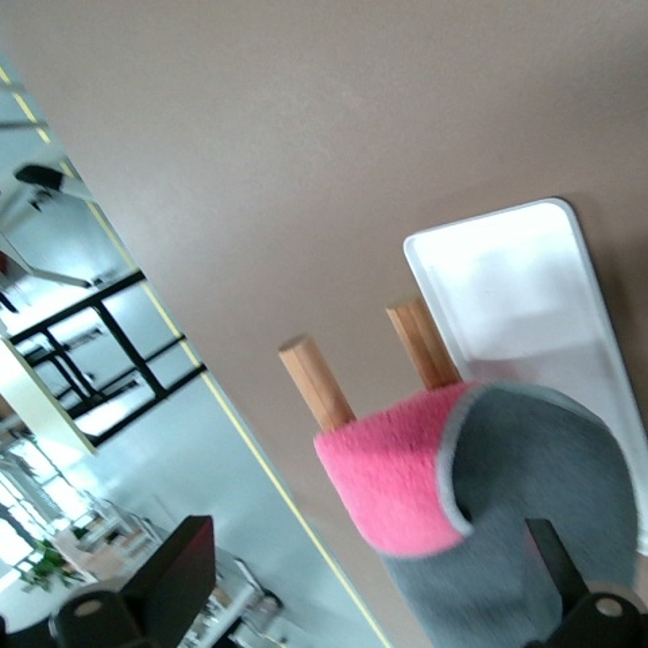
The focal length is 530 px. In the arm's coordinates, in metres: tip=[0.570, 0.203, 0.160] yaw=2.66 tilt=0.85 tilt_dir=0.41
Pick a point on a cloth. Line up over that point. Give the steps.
Cloth: pixel (509, 494)
Where the gripper would land: (427, 456)
Gap right in the picture ≈ 0.024 m
Gap up in the picture ≈ -0.035 m
Picture right, in the arm's axes = (cos(yaw), sin(yaw)) = (cos(2.66), sin(2.66)) = (-0.886, 0.463)
Picture up, in the arm's axes = (-sin(yaw), cos(yaw)) = (-0.463, -0.886)
Move = gap right × picture right + gap up × picture up = 0.024 × (-0.886, 0.463) + (-0.035) × (-0.463, -0.886) = (-0.005, 0.042) m
Target = tip + move = (0.570, 0.203) + (-0.005, 0.042) = (0.565, 0.245) m
Distance to move = √((-0.005)² + 0.042²) = 0.042 m
Lined up already (within 0.02 m)? 0.042 ≥ 0.02, so no
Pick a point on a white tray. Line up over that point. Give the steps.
White tray: pixel (509, 289)
Where the gripper would land: (427, 456)
Gap right in the picture ≈ -0.026 m (measured parallel to the ground, though from here the point appears right of the landing spot)
Gap up in the picture ≈ -0.011 m (measured parallel to the ground, though from here the point appears above the landing spot)
Picture right, in the arm's axes = (cos(yaw), sin(yaw)) = (cos(2.66), sin(2.66)) = (-0.886, 0.463)
Picture up, in the arm's axes = (-sin(yaw), cos(yaw)) = (-0.463, -0.886)
Move = gap right × picture right + gap up × picture up = -0.026 × (-0.886, 0.463) + (-0.011) × (-0.463, -0.886) = (0.028, -0.002) m
Target = tip + move = (0.570, 0.203) + (0.028, -0.002) = (0.598, 0.201) m
Distance to move = √(0.028² + (-0.002)²) = 0.028 m
Lined up already (within 0.02 m)? 0.028 ≥ 0.02, so no
